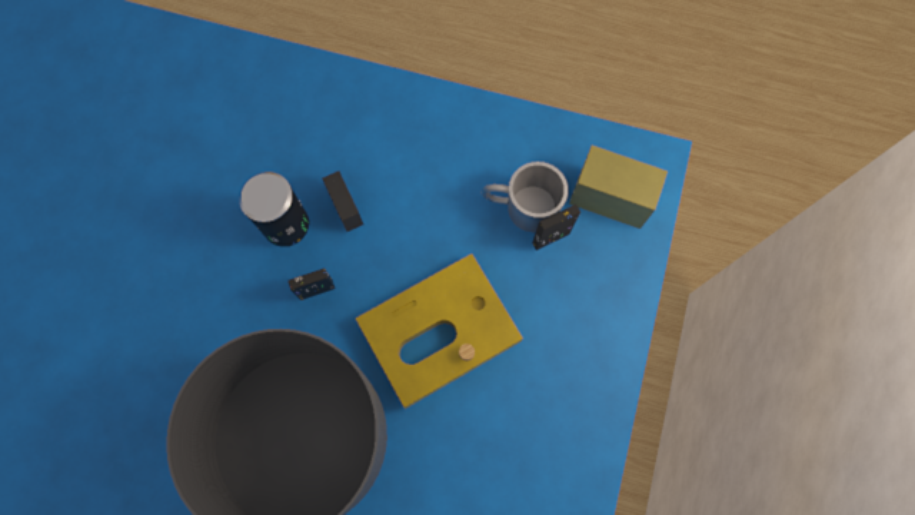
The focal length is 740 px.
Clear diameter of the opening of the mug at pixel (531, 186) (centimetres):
7
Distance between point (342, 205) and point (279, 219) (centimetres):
10
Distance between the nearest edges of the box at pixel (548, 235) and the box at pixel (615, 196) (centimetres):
3
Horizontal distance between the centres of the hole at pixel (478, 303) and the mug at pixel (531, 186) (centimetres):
16
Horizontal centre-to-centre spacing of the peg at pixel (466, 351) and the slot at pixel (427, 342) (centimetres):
5
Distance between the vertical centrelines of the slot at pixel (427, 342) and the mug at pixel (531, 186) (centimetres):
24
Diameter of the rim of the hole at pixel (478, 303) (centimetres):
2
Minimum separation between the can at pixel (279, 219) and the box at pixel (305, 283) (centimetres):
6
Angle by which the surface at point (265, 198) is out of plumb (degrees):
90
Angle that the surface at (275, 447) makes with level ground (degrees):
0
